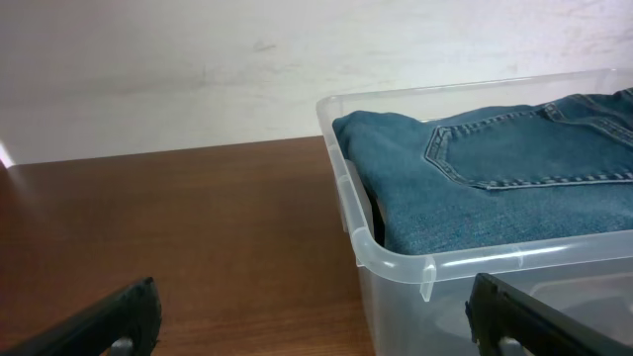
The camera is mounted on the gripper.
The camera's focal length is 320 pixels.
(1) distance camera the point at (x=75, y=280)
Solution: 14 inches.
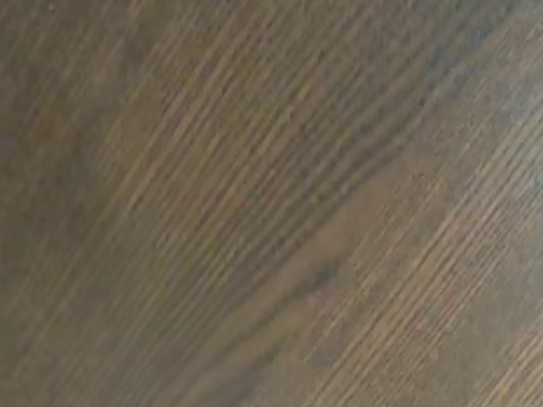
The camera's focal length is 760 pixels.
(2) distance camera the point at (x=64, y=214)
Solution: 10 inches.
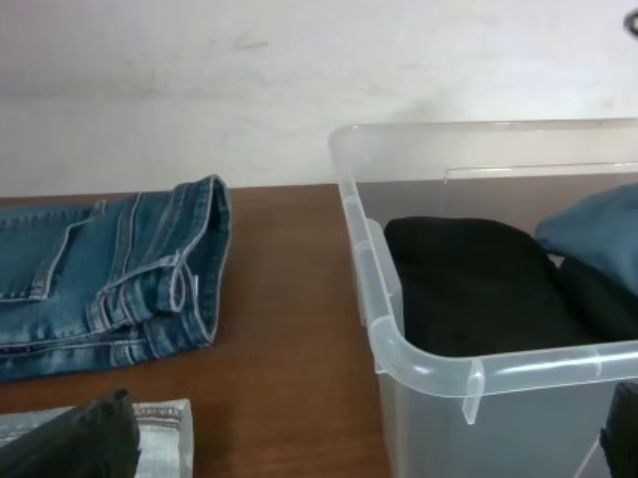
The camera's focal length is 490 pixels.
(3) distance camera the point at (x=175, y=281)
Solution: 14 inches.
